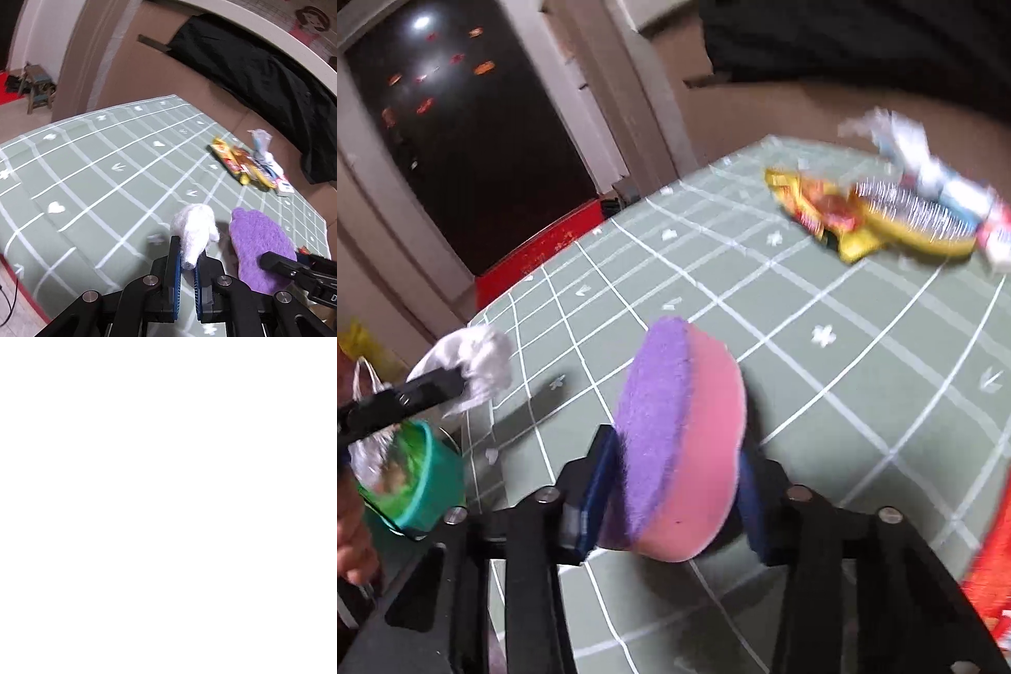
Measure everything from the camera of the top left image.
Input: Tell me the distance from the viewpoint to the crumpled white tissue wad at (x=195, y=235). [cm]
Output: Roughly 9.9 centimetres from the viewpoint.
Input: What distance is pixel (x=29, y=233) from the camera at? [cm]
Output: Approximately 13.0 centimetres.
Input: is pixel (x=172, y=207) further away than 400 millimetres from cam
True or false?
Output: False
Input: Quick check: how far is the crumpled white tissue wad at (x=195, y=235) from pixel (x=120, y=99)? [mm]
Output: That's roughly 667 millimetres.
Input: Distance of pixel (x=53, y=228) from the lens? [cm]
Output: 14.6 centimetres or so.
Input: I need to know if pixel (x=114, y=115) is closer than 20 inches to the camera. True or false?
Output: True
